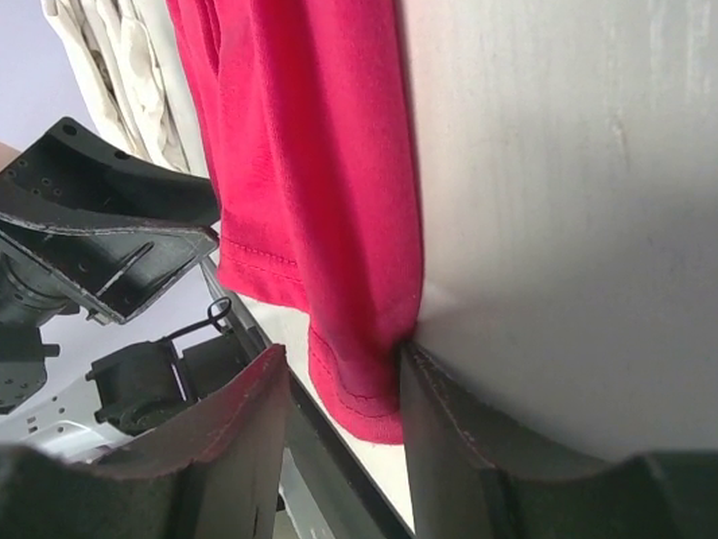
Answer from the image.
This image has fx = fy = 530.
> I want to know how far the spot at pixel (96,78) is from the spot at pixel (301,109). (Unit: cm) No need to be exact. Write numbers in words.
Forty-nine centimetres.
> Between the spot at pixel (96,78) and the spot at pixel (191,497), which is nearer the lens?
The spot at pixel (191,497).
> What's farther from the viewpoint: the spot at pixel (662,112) or the spot at pixel (450,267)?
The spot at pixel (450,267).
> What distance separates the spot at pixel (325,248) from the camera in cm? No need to be exact. Write numbers in words.
Thirteen centimetres.
